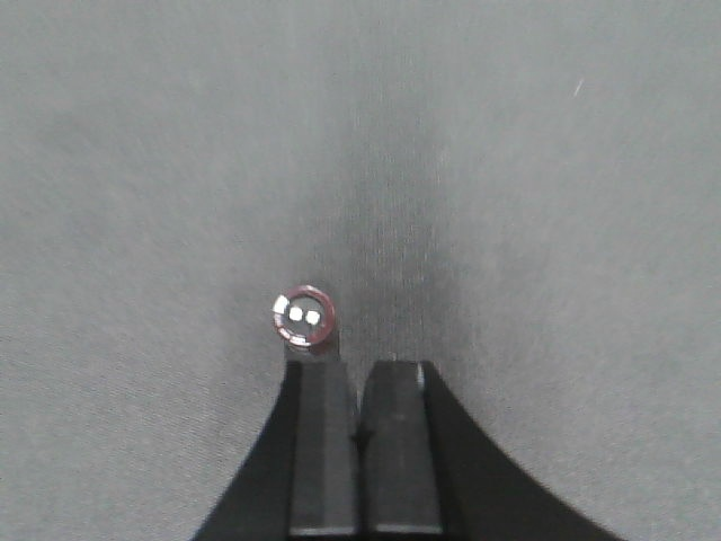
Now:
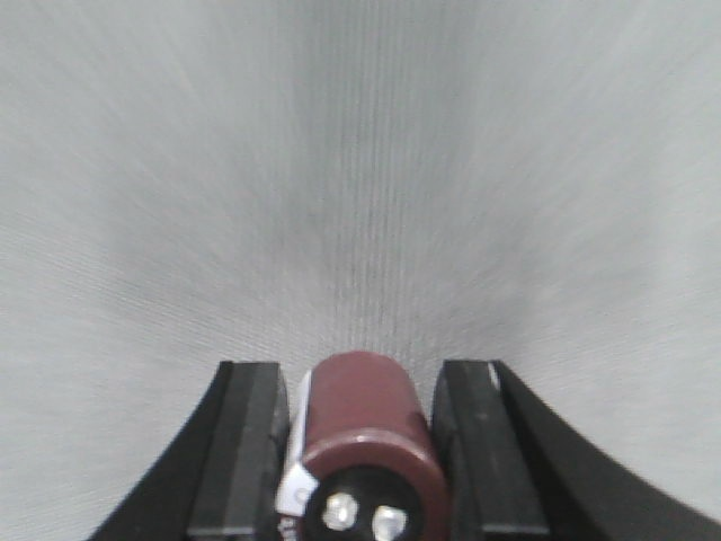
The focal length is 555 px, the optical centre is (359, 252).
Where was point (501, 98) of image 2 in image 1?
[375, 177]
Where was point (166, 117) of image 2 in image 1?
[197, 197]
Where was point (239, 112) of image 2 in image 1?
[236, 192]
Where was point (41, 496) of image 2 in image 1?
[109, 415]
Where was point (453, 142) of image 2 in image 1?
[351, 199]
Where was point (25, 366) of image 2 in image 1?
[109, 334]
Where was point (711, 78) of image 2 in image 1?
[484, 160]
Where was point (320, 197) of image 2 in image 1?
[280, 231]
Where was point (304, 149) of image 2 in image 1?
[271, 207]
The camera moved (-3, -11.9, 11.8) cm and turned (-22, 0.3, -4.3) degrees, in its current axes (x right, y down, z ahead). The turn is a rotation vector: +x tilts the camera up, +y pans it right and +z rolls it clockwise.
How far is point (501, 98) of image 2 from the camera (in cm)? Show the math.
Match in image 1: (375, 177)
Lens distortion: small
With the camera's turn undone = (375, 177) rotated by (22, -0.3, 4.3) degrees = (389, -63)
Disparity in y = -63 - 98 = -161 px
Pixels from centre = -63 - 252 = -315 px
Depth = (focal length × move down - pixels from centre × move ahead) / disparity = (555 × (-11.9) - (-315) × 11.8) / (-161) = (-6604.5 - (-3717)) / (-161) = -2887.5 / (-161) = 17.9 cm
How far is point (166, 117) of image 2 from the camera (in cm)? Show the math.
Match in image 1: (197, 197)
Lens distortion: small
With the camera's turn undone = (197, 197) rotated by (22, -0.3, 4.3) degrees = (187, -54)
Disparity in y = -54 - 117 = -171 px
Pixels from centre = -54 - 252 = -306 px
Depth = (focal length × move down - pixels from centre × move ahead) / disparity = (555 × (-11.9) - (-306) × 11.8) / (-171) = (-6604.5 - (-3610.8)) / (-171) = -2993.7 / (-171) = 17.5 cm
